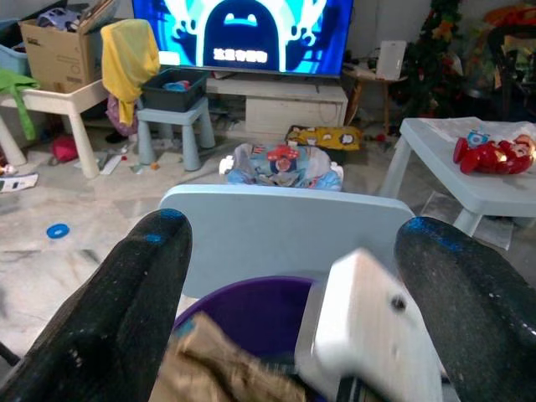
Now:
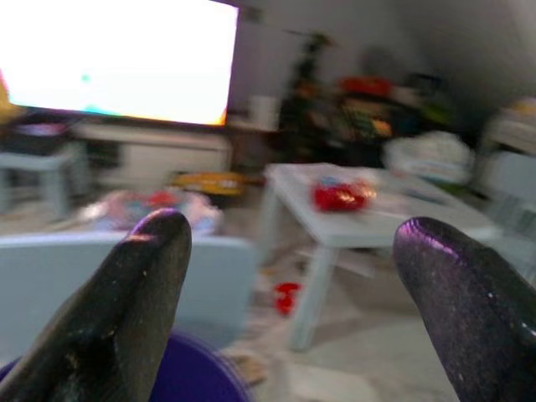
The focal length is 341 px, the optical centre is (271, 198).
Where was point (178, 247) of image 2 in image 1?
on the gripper
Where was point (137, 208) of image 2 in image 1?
[262, 162]
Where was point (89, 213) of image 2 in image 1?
[219, 164]
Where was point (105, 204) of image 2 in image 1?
[233, 157]
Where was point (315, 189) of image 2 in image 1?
[459, 147]
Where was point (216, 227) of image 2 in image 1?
[341, 184]
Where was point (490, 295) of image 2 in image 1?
on the gripper
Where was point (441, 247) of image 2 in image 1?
on the gripper
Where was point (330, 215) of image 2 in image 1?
[479, 178]
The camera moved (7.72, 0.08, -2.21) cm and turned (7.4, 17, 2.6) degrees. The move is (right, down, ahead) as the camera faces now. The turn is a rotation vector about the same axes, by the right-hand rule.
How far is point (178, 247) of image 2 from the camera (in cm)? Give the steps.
Match in image 1: it moves with the camera, so can't triangulate
Estimated depth ~ 8.9 cm
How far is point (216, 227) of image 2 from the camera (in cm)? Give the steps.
Match in image 1: (341, 184)
Lens distortion: small
With the camera's turn undone = (341, 184) rotated by (-7.4, -17, -2.6) degrees = (239, 227)
Disparity in x = 239 - 216 = 23 px
Pixels from centre = 239 - 271 = -32 px
Depth = (focal length * move right - pixels from centre * move ahead) / disparity = (341 * 7.72 - (-32) * (-2.21)) / 23 = (2632.52 - 70.72) / 23 = 2561.8 / 23 = 111.4 cm
